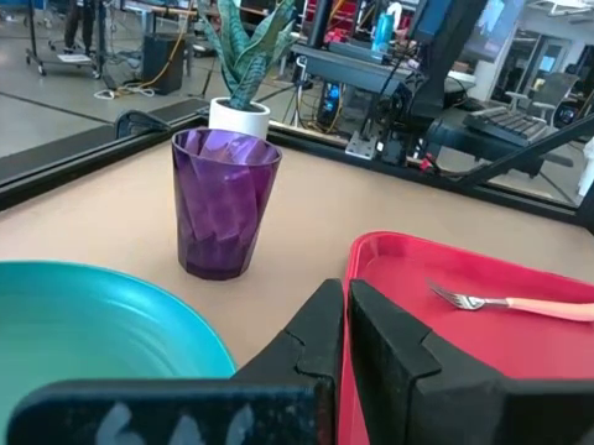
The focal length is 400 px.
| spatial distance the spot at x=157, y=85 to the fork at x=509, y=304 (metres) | 5.0 |
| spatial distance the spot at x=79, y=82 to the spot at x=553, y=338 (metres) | 5.0 |
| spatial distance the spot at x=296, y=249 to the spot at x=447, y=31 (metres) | 0.4 |
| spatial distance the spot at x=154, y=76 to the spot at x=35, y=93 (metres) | 1.3 |
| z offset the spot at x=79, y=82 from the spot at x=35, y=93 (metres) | 0.6 |
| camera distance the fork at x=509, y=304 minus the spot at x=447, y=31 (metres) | -0.2 |
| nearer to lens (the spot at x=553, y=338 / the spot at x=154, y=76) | spot at x=553, y=338 |
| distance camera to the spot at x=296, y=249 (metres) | 0.4 |
